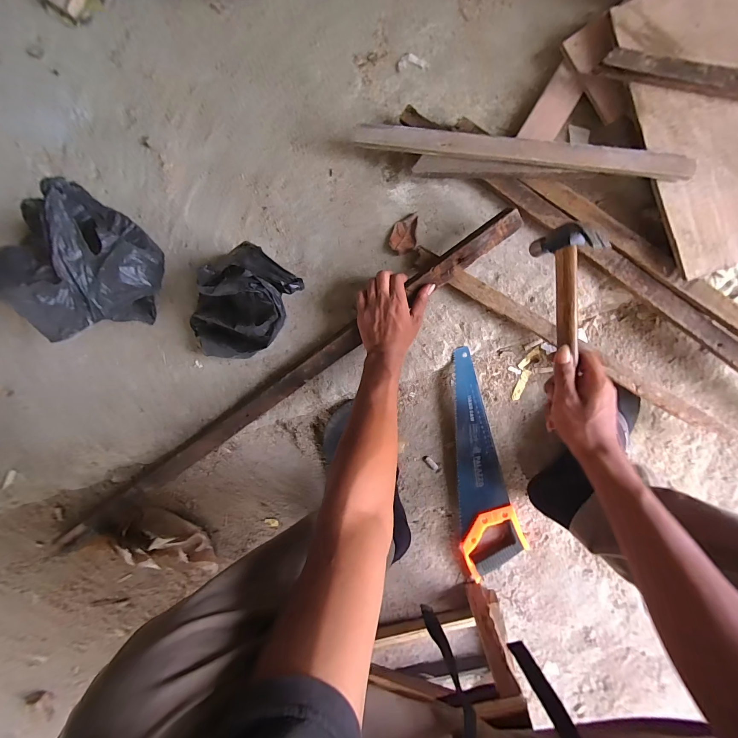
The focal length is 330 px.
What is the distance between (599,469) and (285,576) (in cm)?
34.2

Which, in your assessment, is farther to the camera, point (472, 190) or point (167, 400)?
point (167, 400)

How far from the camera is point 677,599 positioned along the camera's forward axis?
0.298 metres

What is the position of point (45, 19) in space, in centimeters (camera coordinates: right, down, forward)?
(-51.8, -55.9, 52.3)

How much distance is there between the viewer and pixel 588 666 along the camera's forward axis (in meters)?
0.659

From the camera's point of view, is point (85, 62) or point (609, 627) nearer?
point (85, 62)

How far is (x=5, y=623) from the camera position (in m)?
0.739

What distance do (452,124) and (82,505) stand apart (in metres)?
0.964

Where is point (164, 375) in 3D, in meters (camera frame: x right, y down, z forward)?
(-0.363, 0.012, 0.580)

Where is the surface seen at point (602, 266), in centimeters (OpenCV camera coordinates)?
(36.4, -16.0, 50.9)

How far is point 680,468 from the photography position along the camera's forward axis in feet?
1.959

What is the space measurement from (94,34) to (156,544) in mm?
876

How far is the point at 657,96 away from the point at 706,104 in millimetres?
67

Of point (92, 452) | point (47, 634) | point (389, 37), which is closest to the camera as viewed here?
point (389, 37)

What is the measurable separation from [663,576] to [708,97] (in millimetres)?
610

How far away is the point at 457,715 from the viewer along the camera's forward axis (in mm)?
354

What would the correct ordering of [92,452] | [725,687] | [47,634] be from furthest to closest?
[47,634], [92,452], [725,687]

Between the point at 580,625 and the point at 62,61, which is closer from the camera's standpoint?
the point at 62,61

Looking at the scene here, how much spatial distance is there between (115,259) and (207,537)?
529 mm

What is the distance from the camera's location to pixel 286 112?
1.717 ft

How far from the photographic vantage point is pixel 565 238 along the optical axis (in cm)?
38.8

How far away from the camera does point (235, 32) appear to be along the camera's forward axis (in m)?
0.518

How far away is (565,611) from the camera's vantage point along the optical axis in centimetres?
64.3
